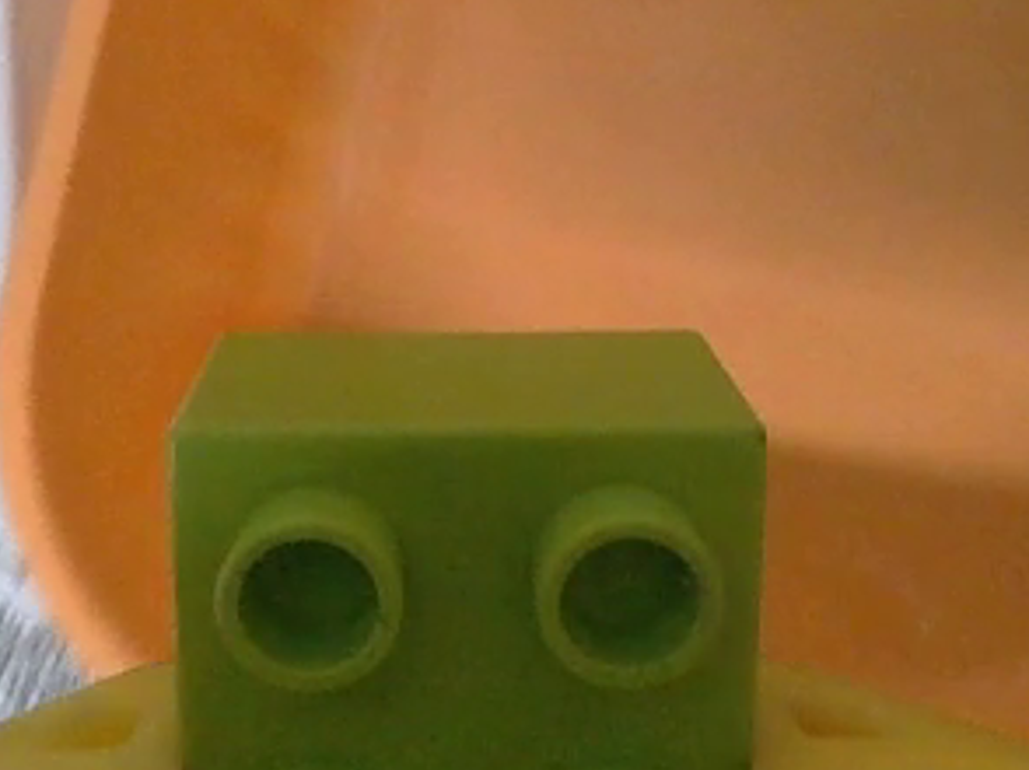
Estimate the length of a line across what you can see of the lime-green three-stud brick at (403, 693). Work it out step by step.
Actual size ~ 2.9 cm
Endpoints: (180, 693), (750, 693)
Size in pixels = 750 - 180 = 570 px
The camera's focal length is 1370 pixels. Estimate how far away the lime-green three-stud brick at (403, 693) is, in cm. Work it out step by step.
Distance = focal length * actual size / size in pixels = 1370 * 2.9 / 570 = 7.0 cm
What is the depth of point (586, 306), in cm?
21.6
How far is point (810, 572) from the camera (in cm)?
20.2
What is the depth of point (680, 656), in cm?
6.8
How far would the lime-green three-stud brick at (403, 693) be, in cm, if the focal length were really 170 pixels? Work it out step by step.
Distance = focal length * actual size / size in pixels = 170 * 2.9 / 570 = 0.9 cm
